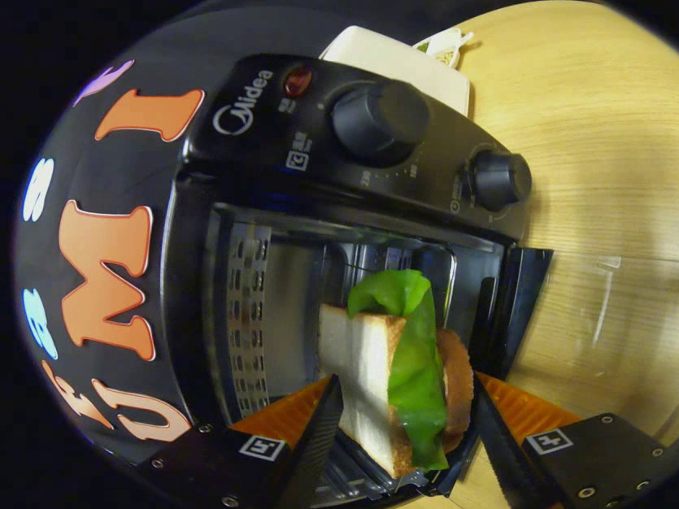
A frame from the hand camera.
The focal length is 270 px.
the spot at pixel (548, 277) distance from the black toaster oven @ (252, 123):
17.8 centimetres
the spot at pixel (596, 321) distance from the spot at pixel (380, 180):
14.7 centimetres
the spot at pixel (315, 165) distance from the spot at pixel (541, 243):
15.1 centimetres
